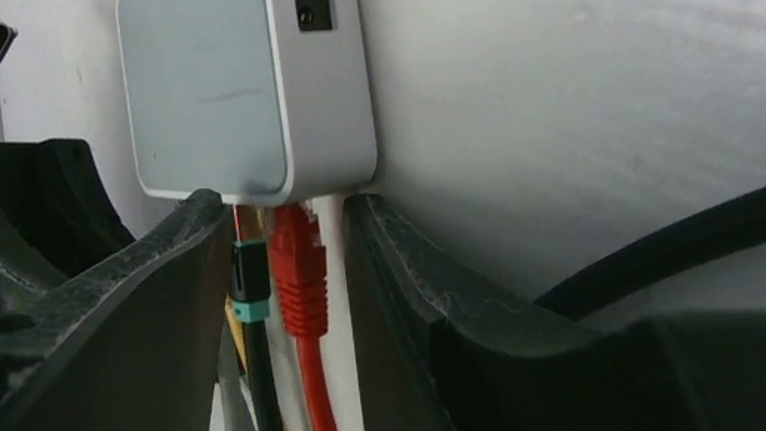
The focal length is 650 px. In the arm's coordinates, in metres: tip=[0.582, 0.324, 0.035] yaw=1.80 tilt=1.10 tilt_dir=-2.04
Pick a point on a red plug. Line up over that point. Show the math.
Red plug: pixel (300, 262)
Going straight down, the gripper lands at: (287, 199)
Error right in the picture ≈ 0.004 m
Error up in the picture ≈ -0.014 m
Picture right, in the arm's axes = (cos(yaw), sin(yaw)) = (cos(1.80), sin(1.80)) = (-0.227, 0.974)
Picture up, in the arm's axes = (-sin(yaw), cos(yaw)) = (-0.974, -0.227)
Move = error right × picture right + error up × picture up = 0.004 × (-0.227, 0.974) + (-0.014) × (-0.974, -0.227) = (0.013, 0.007) m
Target = tip + move = (0.582, 0.324) + (0.013, 0.007) = (0.595, 0.331) m
Length of the move = √(0.013² + 0.007²) = 0.015 m
Lined up already (within 0.02 m)? 0.015 < 0.02, so yes
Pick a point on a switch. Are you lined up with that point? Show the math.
Switch: pixel (248, 49)
Going straight down, the gripper lands at: (287, 199)
Error right in the picture ≈ -0.004 m
Error up in the picture ≈ 0.035 m
Picture right, in the arm's axes = (cos(yaw), sin(yaw)) = (cos(1.80), sin(1.80)) = (-0.227, 0.974)
Picture up, in the arm's axes = (-sin(yaw), cos(yaw)) = (-0.974, -0.227)
Move = error right × picture right + error up × picture up = -0.004 × (-0.227, 0.974) + 0.035 × (-0.974, -0.227) = (-0.033, -0.012) m
Target = tip + move = (0.582, 0.324) + (-0.033, -0.012) = (0.549, 0.312) m
Length of the move = √((-0.033)² + (-0.012)²) = 0.035 m
Lined up (within 0.02 m)? 0.035 ≥ 0.02, so no
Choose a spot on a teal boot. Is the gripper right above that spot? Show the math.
Teal boot: pixel (252, 277)
Going straight down, the gripper lands at: (287, 199)
Error right in the picture ≈ -0.017 m
Error up in the picture ≈ -0.028 m
Picture right, in the arm's axes = (cos(yaw), sin(yaw)) = (cos(1.80), sin(1.80)) = (-0.227, 0.974)
Picture up, in the arm's axes = (-sin(yaw), cos(yaw)) = (-0.974, -0.227)
Move = error right × picture right + error up × picture up = -0.017 × (-0.227, 0.974) + (-0.028) × (-0.974, -0.227) = (0.031, -0.010) m
Target = tip + move = (0.582, 0.324) + (0.031, -0.010) = (0.613, 0.314) m
Length of the move = √(0.031² + (-0.010)²) = 0.033 m
Lined up (within 0.02 m)? 0.033 ≥ 0.02, so no
